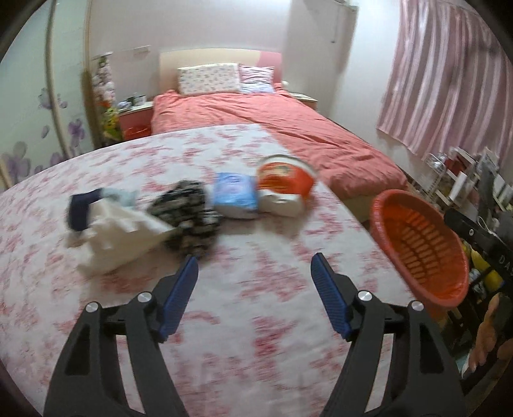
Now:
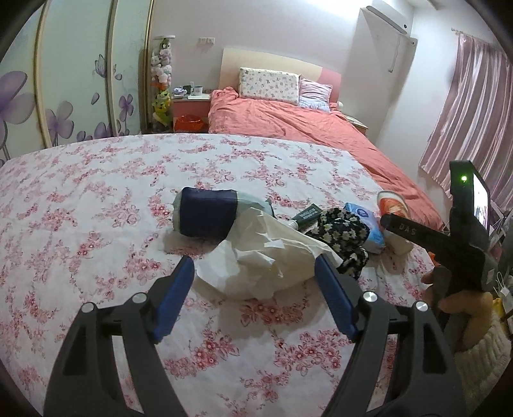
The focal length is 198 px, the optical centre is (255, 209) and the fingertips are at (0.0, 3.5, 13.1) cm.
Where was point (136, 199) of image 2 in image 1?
[56, 213]
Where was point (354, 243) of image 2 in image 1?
[186, 210]
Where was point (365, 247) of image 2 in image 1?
[224, 213]
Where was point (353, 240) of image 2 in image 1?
[183, 207]
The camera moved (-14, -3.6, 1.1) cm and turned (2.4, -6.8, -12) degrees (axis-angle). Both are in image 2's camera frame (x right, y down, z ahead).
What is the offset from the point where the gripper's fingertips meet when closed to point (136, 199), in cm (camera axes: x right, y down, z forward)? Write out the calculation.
Same point in image 1: (56, 213)
Lens distortion: too large to triangulate
Estimated depth: about 22.3 cm
Right of the camera: about -15.4 cm
Down from the camera: about -1.4 cm
Offset = (right, down, depth) - fingertips = (-15.4, -1.4, 22.3) - (0.0, 3.5, 13.1) = (-15.4, -4.9, 9.2) cm
Between the fingers? no
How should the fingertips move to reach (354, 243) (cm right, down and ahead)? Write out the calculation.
Same point in image 1: (186, 210)
Lens distortion: too large to triangulate
Estimated depth: about 17.6 cm
Right of the camera: about 9.7 cm
Down from the camera: about 3.3 cm
Offset = (right, down, depth) - fingertips = (9.7, 3.3, 17.6) - (0.0, 3.5, 13.1) = (9.7, -0.2, 4.5) cm
Between the fingers? no
